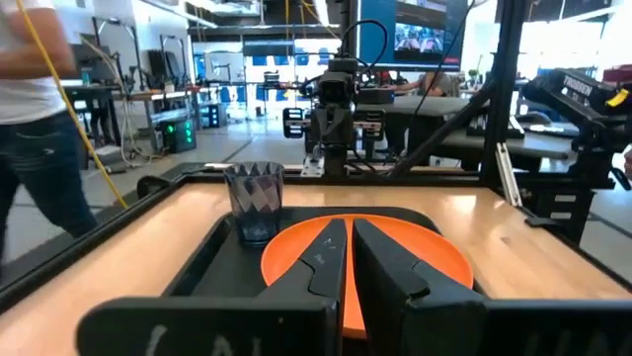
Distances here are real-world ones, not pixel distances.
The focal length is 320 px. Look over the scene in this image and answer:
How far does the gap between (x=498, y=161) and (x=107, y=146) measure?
497.4 centimetres

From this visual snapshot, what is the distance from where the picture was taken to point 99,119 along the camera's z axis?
4.328 m

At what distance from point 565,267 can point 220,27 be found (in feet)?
20.018

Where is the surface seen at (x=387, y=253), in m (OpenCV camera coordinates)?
(0.017, 0.017, 0.077)

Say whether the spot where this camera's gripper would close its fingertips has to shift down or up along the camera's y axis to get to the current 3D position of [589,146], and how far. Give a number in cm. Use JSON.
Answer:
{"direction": "up", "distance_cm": 9.7}

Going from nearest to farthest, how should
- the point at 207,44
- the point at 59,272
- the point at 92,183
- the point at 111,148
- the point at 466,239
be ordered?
the point at 59,272 < the point at 466,239 < the point at 92,183 < the point at 111,148 < the point at 207,44

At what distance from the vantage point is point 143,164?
4.119 meters

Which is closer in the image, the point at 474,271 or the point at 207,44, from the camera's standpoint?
the point at 474,271

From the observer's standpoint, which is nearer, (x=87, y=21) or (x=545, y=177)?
(x=545, y=177)

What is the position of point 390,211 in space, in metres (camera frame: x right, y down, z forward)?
(0.136, 0.057, 0.604)

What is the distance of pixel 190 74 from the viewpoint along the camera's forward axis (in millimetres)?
5592

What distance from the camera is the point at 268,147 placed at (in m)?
4.820

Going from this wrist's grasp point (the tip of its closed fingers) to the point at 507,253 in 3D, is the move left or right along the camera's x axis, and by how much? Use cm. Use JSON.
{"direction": "right", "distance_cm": 26.9}

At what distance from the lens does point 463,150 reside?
893mm

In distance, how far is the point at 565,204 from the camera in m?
0.740

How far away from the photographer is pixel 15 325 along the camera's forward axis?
327 mm

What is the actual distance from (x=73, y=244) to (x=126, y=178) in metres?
3.644

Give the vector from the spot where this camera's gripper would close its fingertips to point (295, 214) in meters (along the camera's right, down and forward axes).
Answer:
(-0.052, 0.042, 0.488)

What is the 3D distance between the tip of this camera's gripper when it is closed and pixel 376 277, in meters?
0.035

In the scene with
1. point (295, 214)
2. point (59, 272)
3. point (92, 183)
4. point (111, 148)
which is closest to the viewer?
point (59, 272)

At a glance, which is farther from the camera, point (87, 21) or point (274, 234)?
point (87, 21)

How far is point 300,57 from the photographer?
540.0 centimetres

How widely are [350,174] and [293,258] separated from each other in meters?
0.395

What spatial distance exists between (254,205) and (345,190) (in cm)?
29.9

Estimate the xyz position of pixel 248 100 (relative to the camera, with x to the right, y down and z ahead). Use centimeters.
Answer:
(-124.1, -142.7, 565.3)

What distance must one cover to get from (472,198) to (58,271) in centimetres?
72.5

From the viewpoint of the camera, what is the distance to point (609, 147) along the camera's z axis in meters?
0.698
